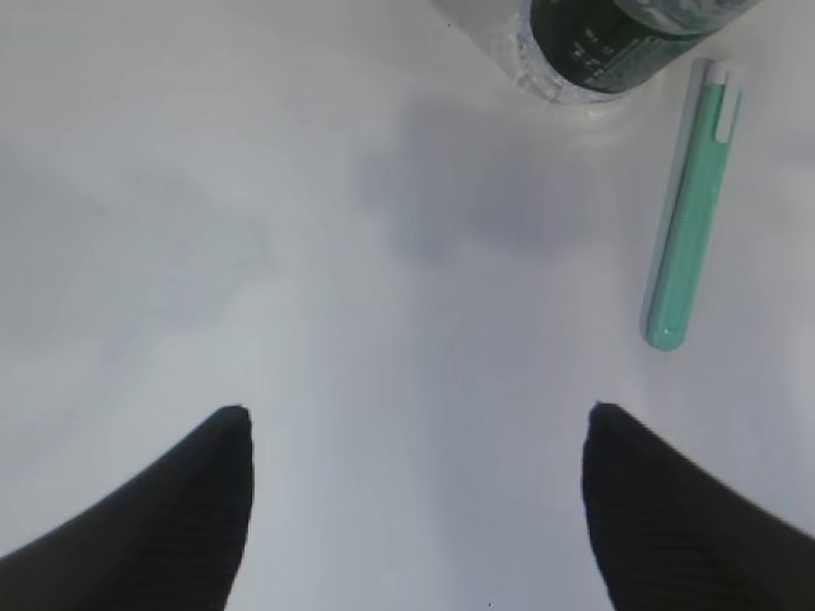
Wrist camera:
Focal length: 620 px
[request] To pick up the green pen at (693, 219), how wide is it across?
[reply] Just about 1.6 centimeters.
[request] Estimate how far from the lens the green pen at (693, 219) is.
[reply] It's roughly 27.0 centimeters from the lens.
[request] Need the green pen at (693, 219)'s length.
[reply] I'd say 12.6 centimeters.
